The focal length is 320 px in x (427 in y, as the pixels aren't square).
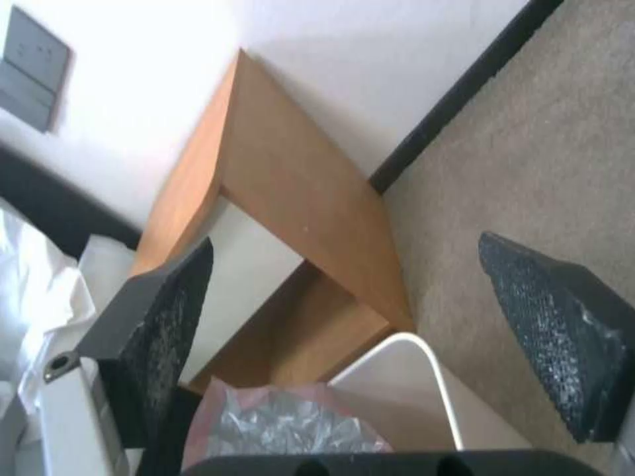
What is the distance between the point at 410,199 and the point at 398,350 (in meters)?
0.488

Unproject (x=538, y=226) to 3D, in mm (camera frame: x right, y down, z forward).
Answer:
(364, -12, 523)

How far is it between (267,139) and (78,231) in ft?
1.728

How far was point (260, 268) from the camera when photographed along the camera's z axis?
497 mm

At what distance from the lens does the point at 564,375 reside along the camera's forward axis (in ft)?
0.269

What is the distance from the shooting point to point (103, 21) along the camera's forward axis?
569 mm

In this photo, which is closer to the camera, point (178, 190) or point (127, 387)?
point (127, 387)

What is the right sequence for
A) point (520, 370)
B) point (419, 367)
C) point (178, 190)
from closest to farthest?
1. point (419, 367)
2. point (520, 370)
3. point (178, 190)

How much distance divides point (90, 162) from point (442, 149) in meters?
0.801

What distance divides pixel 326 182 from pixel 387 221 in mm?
219

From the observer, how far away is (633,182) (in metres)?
0.451

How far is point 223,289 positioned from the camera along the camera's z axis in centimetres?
51.9

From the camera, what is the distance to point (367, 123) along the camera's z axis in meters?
0.753

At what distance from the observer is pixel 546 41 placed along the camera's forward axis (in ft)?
2.078

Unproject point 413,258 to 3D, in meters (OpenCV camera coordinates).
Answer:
(0.208, 0.037, 0.693)

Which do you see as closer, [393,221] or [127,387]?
[127,387]

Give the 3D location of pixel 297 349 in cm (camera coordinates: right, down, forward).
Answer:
(-5.0, 20.7, 78.3)

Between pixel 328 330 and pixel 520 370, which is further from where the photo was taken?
pixel 328 330

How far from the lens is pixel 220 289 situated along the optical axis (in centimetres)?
51.6

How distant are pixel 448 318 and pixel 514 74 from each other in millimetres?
415

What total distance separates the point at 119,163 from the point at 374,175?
603 mm

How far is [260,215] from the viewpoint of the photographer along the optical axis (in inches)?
17.26

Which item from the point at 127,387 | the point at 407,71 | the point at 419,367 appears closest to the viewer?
the point at 127,387
